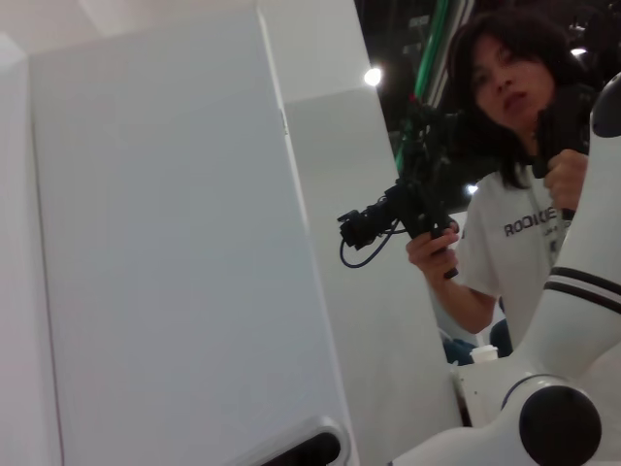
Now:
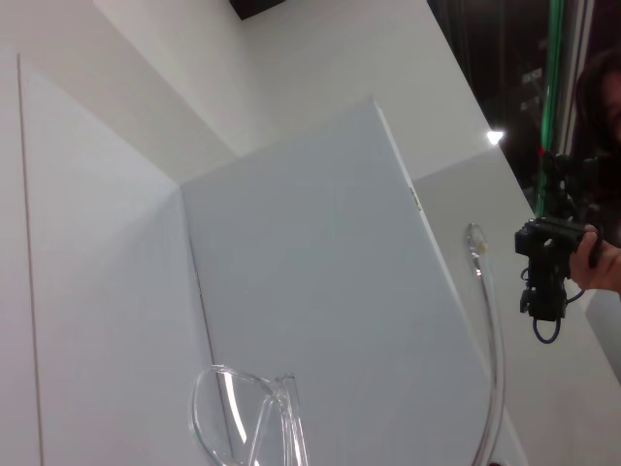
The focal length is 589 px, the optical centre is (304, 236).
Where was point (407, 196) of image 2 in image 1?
[276, 118]
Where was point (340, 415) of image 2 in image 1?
[172, 324]
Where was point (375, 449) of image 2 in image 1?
[203, 360]
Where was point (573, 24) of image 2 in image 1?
out of view
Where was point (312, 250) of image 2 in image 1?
[170, 156]
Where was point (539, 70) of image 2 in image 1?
[427, 17]
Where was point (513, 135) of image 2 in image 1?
[390, 77]
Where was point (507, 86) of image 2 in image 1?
[395, 26]
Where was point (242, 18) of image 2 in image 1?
out of view
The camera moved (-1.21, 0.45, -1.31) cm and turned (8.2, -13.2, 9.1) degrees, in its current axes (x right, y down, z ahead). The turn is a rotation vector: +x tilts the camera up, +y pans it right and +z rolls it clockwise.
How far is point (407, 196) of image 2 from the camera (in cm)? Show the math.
In image 1: (276, 118)
Lens distortion: small
Corrected for the turn = (276, 118) rotated by (-8.2, 13.2, -9.1) degrees = (400, 198)
Shift in x = 400 - 407 = -7 px, too small to triangulate
Depth by eye ≈ 93.9 cm
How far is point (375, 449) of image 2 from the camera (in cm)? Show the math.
In image 1: (203, 360)
Lens distortion: small
Corrected for the turn = (203, 360) rotated by (-8.2, 13.2, -9.1) degrees = (366, 454)
Shift in x = 366 - 375 = -9 px, too small to triangulate
Depth by eye ≈ 80.2 cm
